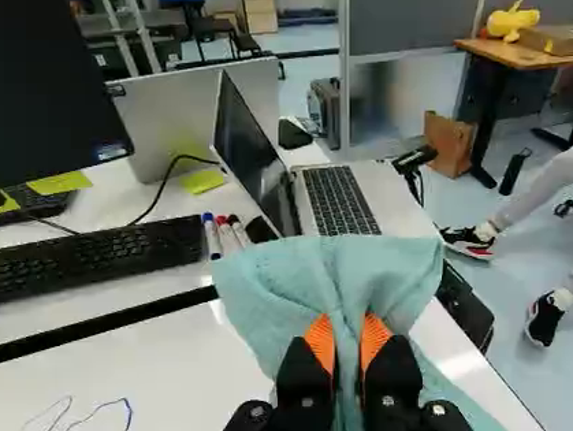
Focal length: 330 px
[request] Next: the keyboard near x=45, y=266 or the spot at pixel x=11, y=427, which is closer to the camera? Answer in a sentence.
[reply] Comparing how far the keyboard near x=45, y=266 and the spot at pixel x=11, y=427 are from the camera, the nearer is the spot at pixel x=11, y=427.
[request] How far are the open laptop near x=335, y=201 and the keyboard near x=45, y=266 from each other? Answer in a sentence.
[reply] A straight line from the open laptop near x=335, y=201 to the keyboard near x=45, y=266 would be 0.457 meters long.
[request] Find the distance between the spot at pixel x=11, y=427 and the spot at pixel x=222, y=45. Answer in a sentence.
[reply] The distance from the spot at pixel x=11, y=427 to the spot at pixel x=222, y=45 is 5.346 meters.
[request] Between the open laptop near x=335, y=201 and the spot at pixel x=222, y=45, which is nearer the lens? Answer in a sentence.
[reply] Of the spot at pixel x=222, y=45 and the open laptop near x=335, y=201, the camera is closer to the open laptop near x=335, y=201.
[request] For the log: distance between the spot at pixel x=358, y=401 and the spot at pixel x=297, y=374? Answer in a sentence.
[reply] The direct distance between the spot at pixel x=358, y=401 and the spot at pixel x=297, y=374 works out to 0.028 meters.
